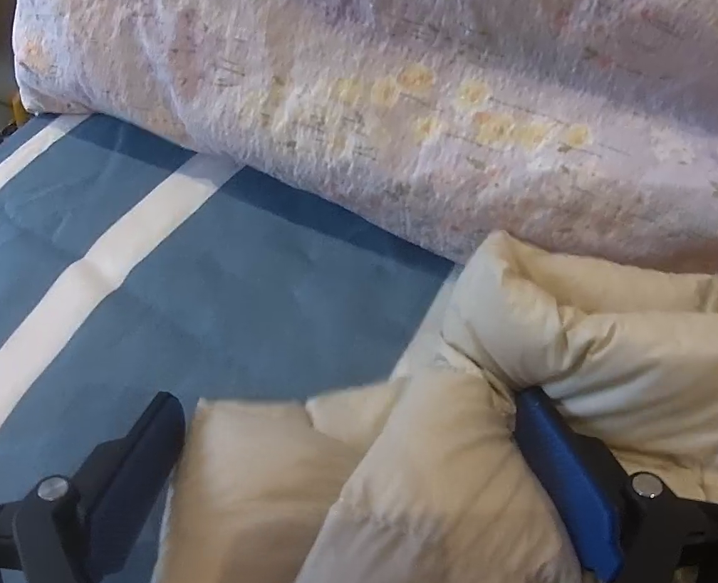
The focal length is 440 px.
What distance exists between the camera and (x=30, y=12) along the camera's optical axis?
163mm

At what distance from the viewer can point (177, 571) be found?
86 millimetres

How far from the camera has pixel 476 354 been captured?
108 millimetres

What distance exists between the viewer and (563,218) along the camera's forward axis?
119 mm

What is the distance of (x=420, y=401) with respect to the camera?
10.2 centimetres

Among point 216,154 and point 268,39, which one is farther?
point 216,154

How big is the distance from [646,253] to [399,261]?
0.087 metres

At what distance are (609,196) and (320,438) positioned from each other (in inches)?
4.12

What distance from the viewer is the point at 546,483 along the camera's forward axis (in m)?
0.089

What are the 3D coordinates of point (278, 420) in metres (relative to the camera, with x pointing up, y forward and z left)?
(-0.034, 0.112, 0.021)

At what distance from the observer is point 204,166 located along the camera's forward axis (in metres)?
0.190

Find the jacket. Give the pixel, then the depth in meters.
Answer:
(423, 529), 0.081 meters

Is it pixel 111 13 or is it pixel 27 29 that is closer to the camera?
pixel 111 13

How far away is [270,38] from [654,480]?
0.558 ft

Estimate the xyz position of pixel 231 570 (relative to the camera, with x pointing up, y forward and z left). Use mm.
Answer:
(-66, 85, 30)

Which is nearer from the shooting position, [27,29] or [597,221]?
[597,221]

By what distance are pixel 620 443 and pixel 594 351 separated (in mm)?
30

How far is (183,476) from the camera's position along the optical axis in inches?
4.04
